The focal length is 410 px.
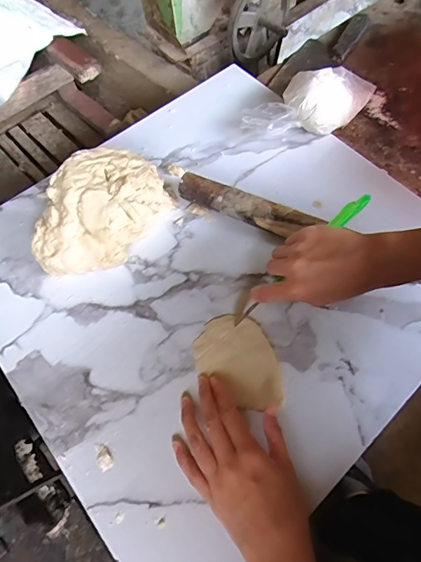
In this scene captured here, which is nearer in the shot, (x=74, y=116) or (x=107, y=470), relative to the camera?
(x=107, y=470)

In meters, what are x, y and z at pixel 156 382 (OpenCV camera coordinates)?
(-0.054, 0.102, 0.437)

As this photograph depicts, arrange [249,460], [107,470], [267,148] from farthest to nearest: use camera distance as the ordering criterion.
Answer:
[267,148]
[107,470]
[249,460]

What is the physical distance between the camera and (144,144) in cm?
56.2

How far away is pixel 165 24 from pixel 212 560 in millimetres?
948

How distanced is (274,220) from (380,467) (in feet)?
3.08

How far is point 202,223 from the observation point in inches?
19.83

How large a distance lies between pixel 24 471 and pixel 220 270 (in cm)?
40.1

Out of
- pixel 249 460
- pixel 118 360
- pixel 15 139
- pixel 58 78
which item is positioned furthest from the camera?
pixel 15 139

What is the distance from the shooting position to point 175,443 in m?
0.41

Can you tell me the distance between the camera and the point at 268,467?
0.35m

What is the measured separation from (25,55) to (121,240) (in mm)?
706

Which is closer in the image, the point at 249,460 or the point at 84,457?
the point at 249,460

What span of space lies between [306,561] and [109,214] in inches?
14.09

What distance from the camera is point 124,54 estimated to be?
978 millimetres

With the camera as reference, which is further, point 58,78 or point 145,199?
point 58,78

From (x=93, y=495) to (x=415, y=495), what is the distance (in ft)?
3.32

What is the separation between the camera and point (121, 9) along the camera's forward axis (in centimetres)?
149.9

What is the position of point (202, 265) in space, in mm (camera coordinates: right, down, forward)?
(-8, -19, 485)

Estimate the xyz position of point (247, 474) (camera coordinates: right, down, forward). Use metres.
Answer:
(0.032, 0.157, 0.352)

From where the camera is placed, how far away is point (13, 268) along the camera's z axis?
505 millimetres

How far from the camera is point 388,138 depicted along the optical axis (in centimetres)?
54.8

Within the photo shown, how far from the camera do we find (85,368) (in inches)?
17.69
